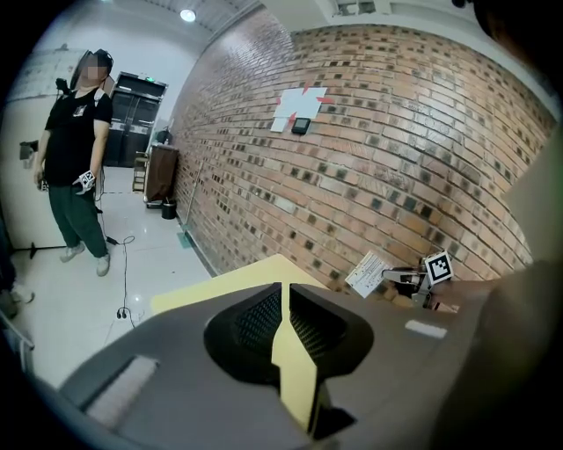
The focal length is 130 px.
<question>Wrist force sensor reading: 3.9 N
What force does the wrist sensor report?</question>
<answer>3.9 N</answer>
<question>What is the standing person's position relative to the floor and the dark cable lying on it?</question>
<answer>The person is standing on the pale floor next to the dark cable.</answer>
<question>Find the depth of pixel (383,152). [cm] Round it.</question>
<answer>42 cm.</answer>
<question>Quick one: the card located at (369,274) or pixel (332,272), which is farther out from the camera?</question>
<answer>Pixel (332,272).</answer>
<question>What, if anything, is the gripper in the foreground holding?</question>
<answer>The gripper does not appear to be holding anything.</answer>
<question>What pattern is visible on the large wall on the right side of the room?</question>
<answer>A brick pattern</answer>
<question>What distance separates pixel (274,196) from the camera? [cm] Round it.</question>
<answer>73 cm.</answer>
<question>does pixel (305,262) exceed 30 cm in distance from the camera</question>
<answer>Yes.</answer>
